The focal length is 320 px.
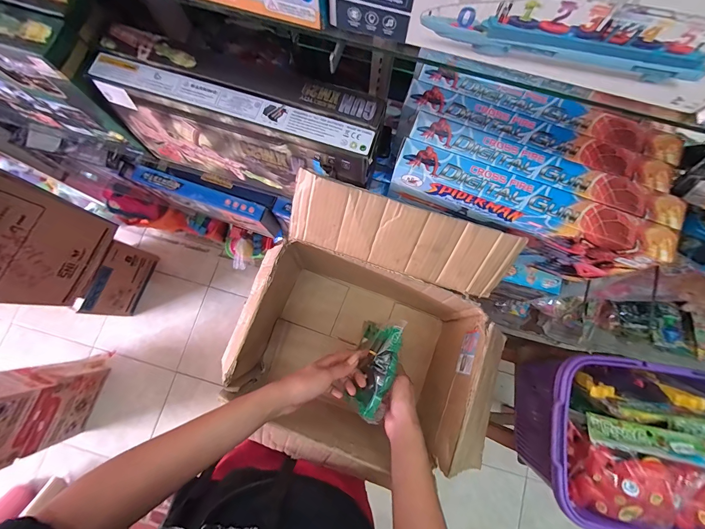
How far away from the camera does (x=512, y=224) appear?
0.496 m

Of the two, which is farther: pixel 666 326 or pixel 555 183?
pixel 666 326

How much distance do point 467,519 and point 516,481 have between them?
257 millimetres

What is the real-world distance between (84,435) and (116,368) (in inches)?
10.12

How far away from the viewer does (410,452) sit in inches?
19.12

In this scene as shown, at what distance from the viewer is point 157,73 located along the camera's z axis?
1.519 ft

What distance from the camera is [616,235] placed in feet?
1.452

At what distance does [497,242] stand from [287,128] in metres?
0.370

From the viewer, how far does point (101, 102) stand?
1.635 ft

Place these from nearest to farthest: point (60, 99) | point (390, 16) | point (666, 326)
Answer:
point (390, 16) < point (60, 99) < point (666, 326)

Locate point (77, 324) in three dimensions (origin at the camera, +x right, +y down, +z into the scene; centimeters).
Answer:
(-117.8, 25.6, 135.1)

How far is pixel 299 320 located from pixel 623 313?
1232mm

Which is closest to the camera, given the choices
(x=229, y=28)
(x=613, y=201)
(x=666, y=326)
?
(x=613, y=201)

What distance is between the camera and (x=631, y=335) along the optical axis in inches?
50.18

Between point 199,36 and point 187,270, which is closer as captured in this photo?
point 199,36

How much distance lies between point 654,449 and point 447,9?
26.75 inches

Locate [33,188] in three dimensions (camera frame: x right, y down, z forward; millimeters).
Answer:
(-702, -167, 695)

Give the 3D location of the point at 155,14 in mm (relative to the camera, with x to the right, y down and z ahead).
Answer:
(-415, -527, 666)

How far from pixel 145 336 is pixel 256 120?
131.1cm

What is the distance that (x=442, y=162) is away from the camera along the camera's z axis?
46.2cm

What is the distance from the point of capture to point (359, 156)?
0.454m

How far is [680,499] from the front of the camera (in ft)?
1.564

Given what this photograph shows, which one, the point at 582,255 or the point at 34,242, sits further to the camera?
the point at 34,242
